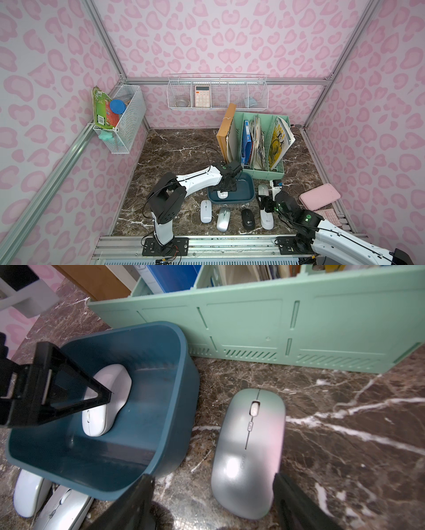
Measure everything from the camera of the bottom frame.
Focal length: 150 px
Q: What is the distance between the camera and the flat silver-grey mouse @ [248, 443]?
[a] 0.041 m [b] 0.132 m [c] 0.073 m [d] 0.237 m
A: b
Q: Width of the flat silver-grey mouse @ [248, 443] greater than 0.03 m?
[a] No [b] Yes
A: b
